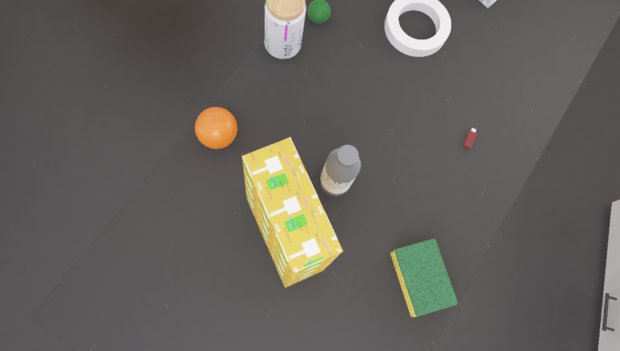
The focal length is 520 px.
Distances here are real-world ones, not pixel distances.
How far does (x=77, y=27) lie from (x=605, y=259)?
2.01 metres

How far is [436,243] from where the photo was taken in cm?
80.8

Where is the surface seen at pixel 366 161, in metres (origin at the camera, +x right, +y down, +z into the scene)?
(0.094, -0.022, 0.870)

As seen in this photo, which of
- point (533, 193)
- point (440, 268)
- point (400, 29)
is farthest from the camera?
point (533, 193)

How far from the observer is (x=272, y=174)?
626 millimetres

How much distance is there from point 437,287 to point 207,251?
0.35m

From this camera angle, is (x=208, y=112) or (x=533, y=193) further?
(x=533, y=193)

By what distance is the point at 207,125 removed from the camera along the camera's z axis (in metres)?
0.80

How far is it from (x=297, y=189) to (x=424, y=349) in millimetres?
353

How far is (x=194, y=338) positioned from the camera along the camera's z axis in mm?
768

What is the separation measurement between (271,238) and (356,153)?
16.7 centimetres

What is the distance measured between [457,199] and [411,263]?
14.9 centimetres

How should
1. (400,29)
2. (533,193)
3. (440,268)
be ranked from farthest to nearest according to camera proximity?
(533,193), (400,29), (440,268)

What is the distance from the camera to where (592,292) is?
175.4 centimetres

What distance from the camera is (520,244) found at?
5.835 feet

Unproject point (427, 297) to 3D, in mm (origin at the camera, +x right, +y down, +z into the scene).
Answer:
(175, 183, 781)

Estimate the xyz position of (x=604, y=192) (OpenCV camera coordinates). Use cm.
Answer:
(104.7, 6.1, 186.1)

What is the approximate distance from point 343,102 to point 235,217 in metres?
0.27

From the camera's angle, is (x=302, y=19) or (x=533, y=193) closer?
(x=302, y=19)

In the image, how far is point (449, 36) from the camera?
0.95m

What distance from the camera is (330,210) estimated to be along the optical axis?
0.84 meters

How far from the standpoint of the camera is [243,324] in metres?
0.78

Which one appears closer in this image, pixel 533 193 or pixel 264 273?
pixel 264 273
